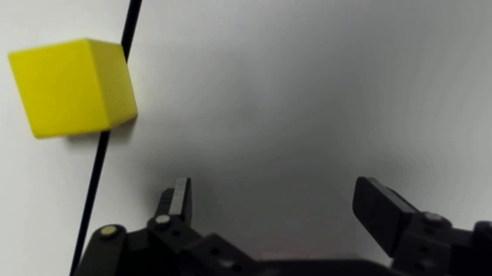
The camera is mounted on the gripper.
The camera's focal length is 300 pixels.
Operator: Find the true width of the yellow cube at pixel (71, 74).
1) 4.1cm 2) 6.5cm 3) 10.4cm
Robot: 2)
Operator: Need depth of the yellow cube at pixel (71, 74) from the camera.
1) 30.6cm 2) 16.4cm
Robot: 2)
